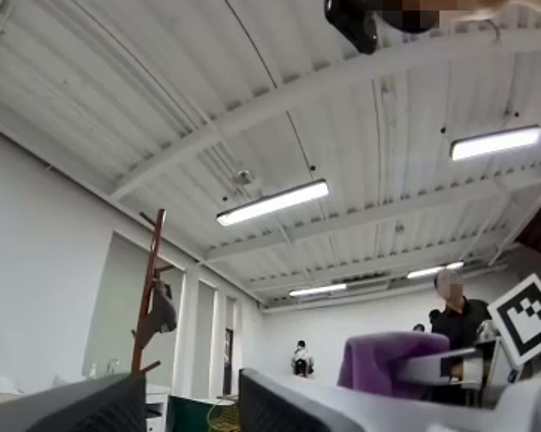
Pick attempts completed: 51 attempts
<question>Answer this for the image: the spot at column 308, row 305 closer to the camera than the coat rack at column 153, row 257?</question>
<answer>nope</answer>
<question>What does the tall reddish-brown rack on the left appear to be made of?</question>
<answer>Wood, by its appearance.</answer>
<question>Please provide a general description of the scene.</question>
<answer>The photo looks up into a bright indoor room with white walls and a white corrugated ceiling fitted with long lights. A tall reddish-brown rack with something grey hanging on it stands on the left, and purple fabric is visible toward the lower right. A person in dark clothing is on the right near a board with a black-and-white square marker.</answer>
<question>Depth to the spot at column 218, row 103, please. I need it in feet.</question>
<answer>5.6 ft</answer>
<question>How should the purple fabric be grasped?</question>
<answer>Pinch a raised fold gently.</answer>
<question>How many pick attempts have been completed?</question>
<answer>51 attempts</answer>
